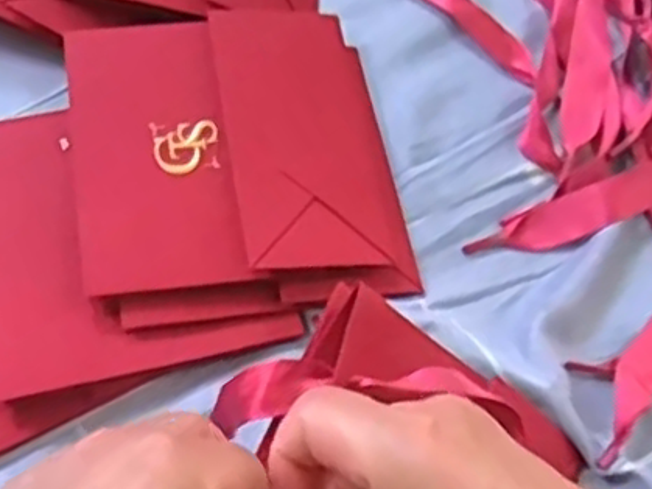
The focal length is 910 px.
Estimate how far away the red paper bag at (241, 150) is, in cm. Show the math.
Edge pixels: (75, 184), (384, 146)
Real size ≈ 14.9 cm
Size in pixels = √((384 - 75)² + (184 - 146)²) = 311 px
Distance = focal length · real size / size in pixels = 910 · 14.9 / 311 = 43.6 cm
